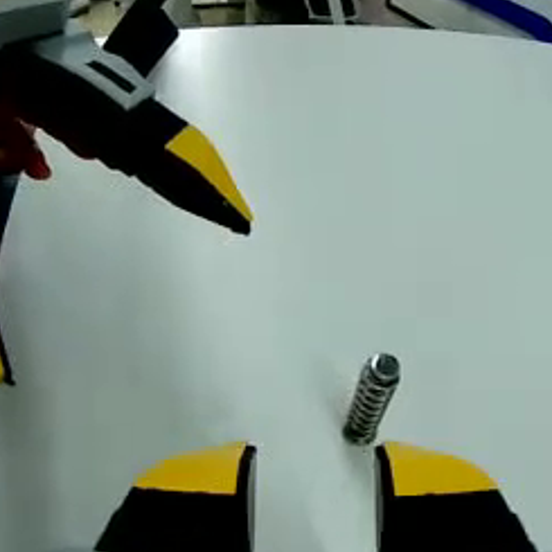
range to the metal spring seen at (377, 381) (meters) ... 0.175
